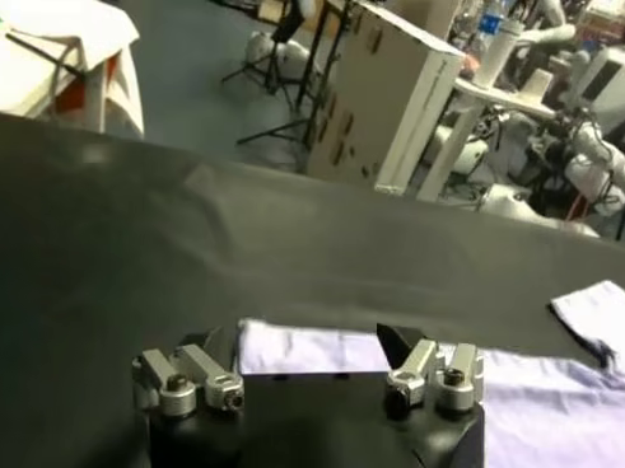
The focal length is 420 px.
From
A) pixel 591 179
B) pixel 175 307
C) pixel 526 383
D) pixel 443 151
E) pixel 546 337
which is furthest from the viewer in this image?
pixel 591 179

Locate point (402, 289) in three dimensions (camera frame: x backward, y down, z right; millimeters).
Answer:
(-382, 50, 81)

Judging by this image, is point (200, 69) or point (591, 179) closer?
point (591, 179)

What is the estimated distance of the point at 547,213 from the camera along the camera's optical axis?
6.968 ft

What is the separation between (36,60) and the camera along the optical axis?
533 mm

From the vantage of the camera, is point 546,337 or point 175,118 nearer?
point 546,337

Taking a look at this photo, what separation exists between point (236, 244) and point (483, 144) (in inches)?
114.95

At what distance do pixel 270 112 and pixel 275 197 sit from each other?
8.489ft

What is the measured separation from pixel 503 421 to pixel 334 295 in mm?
148

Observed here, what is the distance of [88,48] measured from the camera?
2.082ft

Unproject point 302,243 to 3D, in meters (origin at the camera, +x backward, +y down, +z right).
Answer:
(-0.387, 0.009, -0.010)

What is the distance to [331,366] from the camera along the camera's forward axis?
284mm

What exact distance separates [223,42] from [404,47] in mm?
3161

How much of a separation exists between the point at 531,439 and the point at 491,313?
4.94 inches

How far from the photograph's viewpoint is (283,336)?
0.950 ft

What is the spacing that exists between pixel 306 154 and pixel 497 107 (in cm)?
103.4

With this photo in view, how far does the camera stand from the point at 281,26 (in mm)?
3302

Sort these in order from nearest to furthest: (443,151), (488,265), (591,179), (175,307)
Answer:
(175,307) < (488,265) < (443,151) < (591,179)

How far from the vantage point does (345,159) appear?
1.59 meters

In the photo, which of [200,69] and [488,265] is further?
[200,69]

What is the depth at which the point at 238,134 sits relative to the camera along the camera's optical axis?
95.70 inches

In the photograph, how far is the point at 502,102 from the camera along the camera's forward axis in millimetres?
1294

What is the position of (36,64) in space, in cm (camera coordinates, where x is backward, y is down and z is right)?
(-52.4, -22.3, -36.3)
